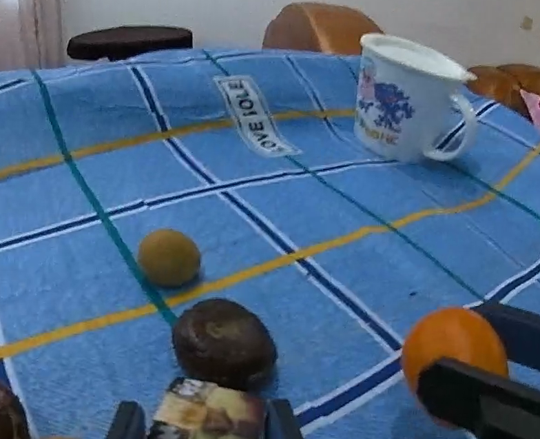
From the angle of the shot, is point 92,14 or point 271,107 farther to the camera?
point 92,14

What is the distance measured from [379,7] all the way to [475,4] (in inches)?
27.12

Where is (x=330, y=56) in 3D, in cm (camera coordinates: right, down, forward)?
(7.0, -17.9, 43.5)

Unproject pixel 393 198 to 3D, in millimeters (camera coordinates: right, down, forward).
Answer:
(89, -17, 296)

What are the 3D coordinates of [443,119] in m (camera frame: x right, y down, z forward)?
(0.152, -0.092, 0.341)

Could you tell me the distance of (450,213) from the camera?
29.7cm

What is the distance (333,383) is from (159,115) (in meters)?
0.242

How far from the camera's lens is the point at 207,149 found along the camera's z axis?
0.312 m

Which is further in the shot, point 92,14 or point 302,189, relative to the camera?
point 92,14

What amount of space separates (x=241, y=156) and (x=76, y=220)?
0.134 metres

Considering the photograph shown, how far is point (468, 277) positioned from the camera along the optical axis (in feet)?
0.753

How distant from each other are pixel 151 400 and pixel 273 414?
0.057 m

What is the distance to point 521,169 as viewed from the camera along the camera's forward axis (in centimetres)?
34.6

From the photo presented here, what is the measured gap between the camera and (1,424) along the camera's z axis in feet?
0.316

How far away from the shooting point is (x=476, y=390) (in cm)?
9.4

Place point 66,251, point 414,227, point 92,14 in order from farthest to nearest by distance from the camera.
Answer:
point 92,14 → point 414,227 → point 66,251

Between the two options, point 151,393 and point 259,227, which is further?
point 259,227

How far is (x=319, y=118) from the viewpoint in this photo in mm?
389

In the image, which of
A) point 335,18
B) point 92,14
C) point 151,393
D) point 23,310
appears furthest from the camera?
point 92,14

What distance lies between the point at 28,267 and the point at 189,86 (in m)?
0.204

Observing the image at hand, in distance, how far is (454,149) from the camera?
13.62 inches

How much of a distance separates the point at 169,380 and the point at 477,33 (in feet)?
9.542

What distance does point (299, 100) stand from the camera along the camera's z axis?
383 millimetres
